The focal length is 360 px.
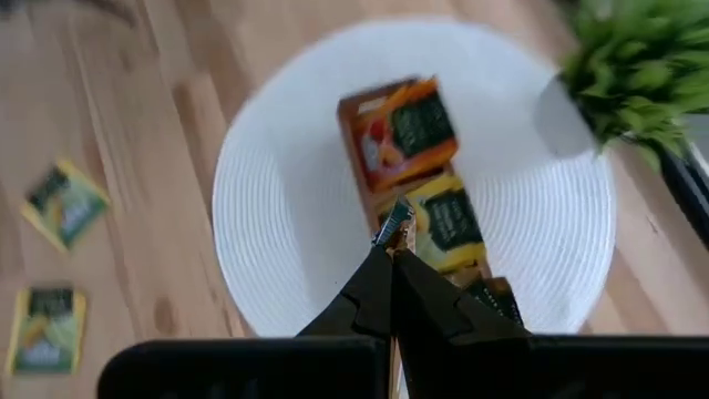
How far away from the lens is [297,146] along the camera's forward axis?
35.0cm

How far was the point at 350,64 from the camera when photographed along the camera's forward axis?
0.367 metres

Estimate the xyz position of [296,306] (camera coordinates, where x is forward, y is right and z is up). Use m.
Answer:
(0.319, -0.058, -0.095)

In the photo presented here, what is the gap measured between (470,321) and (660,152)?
36.5 centimetres

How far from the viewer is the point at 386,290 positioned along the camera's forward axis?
7.5 centimetres

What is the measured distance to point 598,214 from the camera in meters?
0.319

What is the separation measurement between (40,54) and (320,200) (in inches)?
14.12

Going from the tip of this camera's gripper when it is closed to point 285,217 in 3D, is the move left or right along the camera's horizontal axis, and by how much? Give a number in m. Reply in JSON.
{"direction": "left", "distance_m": 0.082}

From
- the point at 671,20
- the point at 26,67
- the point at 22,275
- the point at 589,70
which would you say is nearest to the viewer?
the point at 671,20

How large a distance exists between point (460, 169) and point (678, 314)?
8.66 inches

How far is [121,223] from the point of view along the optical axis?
13.60 inches

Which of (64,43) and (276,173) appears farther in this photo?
(64,43)

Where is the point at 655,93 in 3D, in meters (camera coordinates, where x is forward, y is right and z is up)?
(0.227, 0.188, 0.068)

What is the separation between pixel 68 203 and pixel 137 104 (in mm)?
119

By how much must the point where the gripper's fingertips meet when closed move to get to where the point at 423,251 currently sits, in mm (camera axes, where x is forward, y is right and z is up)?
(172, 39, -22)

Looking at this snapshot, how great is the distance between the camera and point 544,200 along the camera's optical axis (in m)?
0.326

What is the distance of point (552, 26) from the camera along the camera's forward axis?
0.364 metres

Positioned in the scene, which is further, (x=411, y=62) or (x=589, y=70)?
(x=411, y=62)

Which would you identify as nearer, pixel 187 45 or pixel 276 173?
pixel 276 173

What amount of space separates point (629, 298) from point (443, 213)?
18.8 cm

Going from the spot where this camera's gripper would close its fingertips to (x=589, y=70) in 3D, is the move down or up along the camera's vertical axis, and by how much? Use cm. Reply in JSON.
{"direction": "up", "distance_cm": 10.8}

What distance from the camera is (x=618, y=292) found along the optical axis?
0.307 meters

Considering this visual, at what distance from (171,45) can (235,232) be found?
22.1 centimetres

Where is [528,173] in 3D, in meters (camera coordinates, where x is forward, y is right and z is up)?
(0.332, 0.156, 0.025)

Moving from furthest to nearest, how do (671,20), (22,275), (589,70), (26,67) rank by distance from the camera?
1. (26,67)
2. (22,275)
3. (589,70)
4. (671,20)

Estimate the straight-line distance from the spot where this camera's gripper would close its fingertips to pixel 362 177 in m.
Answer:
0.193

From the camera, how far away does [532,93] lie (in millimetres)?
348
